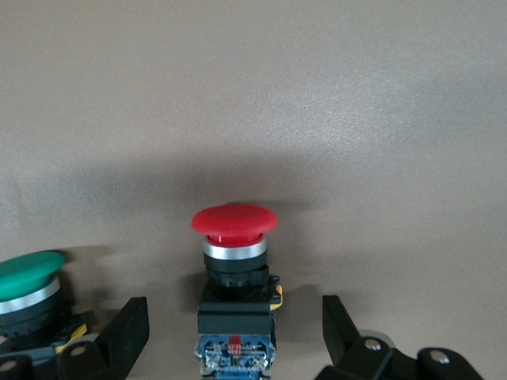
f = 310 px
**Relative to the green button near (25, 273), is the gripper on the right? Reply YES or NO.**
YES.

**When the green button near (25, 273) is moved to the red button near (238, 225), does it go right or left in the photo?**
right

